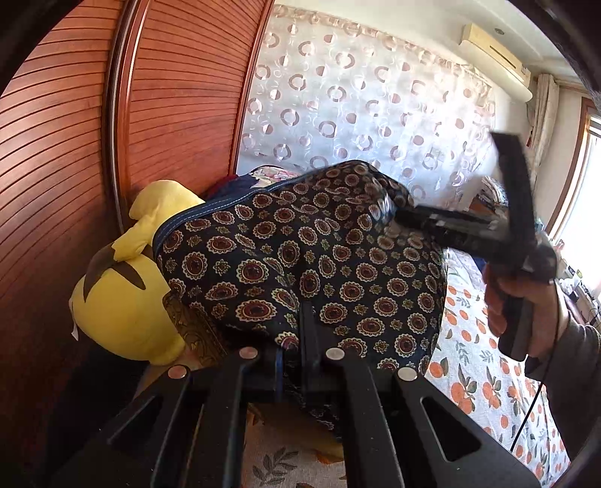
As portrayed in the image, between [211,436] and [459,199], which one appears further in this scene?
[459,199]

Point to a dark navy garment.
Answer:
(301, 255)

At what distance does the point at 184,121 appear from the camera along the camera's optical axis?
1.772 feet

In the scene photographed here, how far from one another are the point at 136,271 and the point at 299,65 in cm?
186.8

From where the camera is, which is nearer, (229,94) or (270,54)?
(229,94)

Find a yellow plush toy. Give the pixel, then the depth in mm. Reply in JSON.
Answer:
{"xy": [124, 300], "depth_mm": 276}

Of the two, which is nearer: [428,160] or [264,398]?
[264,398]

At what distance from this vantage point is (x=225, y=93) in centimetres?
68.0

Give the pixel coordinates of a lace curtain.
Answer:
[356, 93]

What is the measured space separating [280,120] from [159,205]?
1640mm

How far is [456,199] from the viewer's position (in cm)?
174.3

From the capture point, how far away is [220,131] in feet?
2.548

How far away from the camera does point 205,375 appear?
0.228 feet

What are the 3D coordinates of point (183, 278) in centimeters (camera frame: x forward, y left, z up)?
(10.9, 5.7, -1.3)

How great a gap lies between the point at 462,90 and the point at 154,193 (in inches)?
89.32

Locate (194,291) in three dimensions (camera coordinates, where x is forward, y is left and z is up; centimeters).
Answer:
(10.6, 5.0, -1.9)

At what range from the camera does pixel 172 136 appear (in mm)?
518

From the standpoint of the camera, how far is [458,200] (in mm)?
1743

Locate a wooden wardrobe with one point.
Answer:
(67, 150)

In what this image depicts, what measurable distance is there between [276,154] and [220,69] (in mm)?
1299

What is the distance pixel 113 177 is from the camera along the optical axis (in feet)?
1.174
